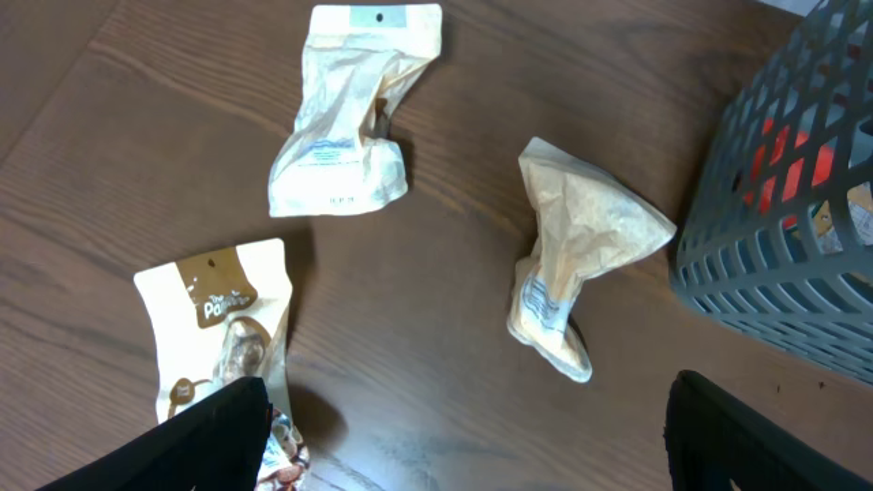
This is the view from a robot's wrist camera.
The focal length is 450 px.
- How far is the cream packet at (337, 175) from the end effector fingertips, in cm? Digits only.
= 31.9
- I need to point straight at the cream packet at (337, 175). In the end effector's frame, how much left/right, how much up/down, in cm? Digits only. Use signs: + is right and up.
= (-8.9, -4.2)
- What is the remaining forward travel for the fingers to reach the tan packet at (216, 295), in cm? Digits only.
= 26.2
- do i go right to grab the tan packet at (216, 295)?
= no
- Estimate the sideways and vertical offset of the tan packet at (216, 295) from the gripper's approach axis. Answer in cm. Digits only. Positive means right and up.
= (-19.9, -14.0)
